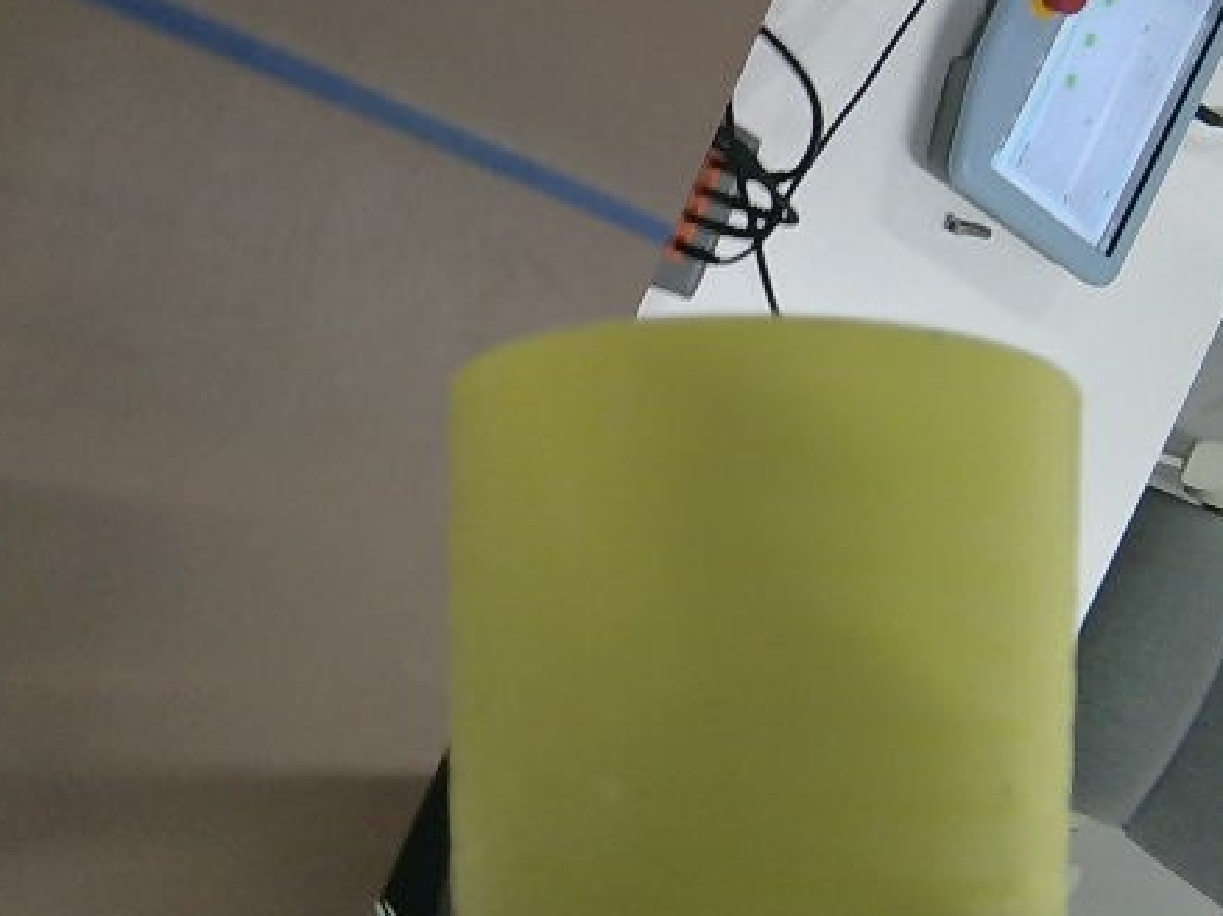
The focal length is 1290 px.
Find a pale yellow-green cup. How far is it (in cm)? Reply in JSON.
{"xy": [763, 601], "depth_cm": 10.8}
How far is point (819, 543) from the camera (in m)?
0.11
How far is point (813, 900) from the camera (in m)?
0.11
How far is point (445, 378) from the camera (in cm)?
48.3
